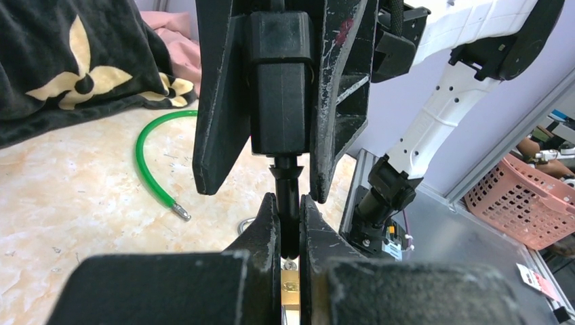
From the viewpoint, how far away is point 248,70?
10.4 centimetres

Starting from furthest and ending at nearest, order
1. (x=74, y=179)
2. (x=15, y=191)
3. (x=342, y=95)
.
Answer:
(x=74, y=179) → (x=15, y=191) → (x=342, y=95)

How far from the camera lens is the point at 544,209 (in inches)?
30.04

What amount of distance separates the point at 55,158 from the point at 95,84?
13.5 centimetres

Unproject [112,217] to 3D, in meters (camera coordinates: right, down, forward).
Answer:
(-0.237, 0.073, 0.382)

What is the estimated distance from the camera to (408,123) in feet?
2.661

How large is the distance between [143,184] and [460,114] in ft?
1.625

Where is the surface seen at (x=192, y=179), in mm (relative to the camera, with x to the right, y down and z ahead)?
(-169, 28, 497)

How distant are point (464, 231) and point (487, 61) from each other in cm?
51.6

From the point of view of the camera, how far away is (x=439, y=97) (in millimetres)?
448

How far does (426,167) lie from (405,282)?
52.4 centimetres

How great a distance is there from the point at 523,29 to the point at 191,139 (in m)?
0.540

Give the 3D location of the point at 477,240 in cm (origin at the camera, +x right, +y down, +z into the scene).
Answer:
(47.8, 20.0, 74.8)

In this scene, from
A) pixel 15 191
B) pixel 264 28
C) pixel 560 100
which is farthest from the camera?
pixel 560 100

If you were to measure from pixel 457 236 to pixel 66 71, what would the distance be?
85.4 cm

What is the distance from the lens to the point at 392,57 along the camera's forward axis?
24.2cm

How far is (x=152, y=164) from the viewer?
0.482m

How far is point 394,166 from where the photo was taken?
0.518 m

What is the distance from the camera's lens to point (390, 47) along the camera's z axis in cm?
23.3

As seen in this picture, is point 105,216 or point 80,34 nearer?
point 105,216

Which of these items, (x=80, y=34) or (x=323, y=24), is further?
(x=80, y=34)

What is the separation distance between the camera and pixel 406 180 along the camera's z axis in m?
0.505

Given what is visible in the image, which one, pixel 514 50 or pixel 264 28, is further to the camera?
pixel 514 50
